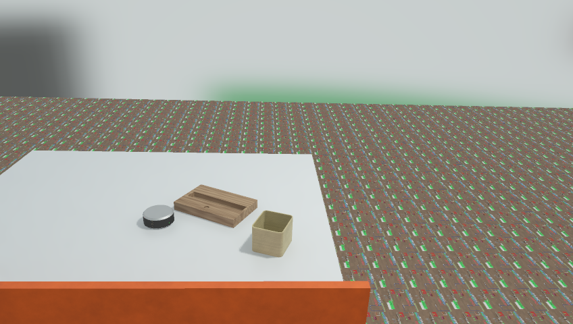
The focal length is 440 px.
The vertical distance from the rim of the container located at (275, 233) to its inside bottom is 71 millimeters.
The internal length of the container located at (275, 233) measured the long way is 90 millimeters.
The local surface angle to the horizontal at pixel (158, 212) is 0°.
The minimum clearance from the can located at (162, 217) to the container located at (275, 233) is 257 millimeters.
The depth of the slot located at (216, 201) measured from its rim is 16 millimeters.
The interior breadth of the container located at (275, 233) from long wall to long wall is 80 millimeters.
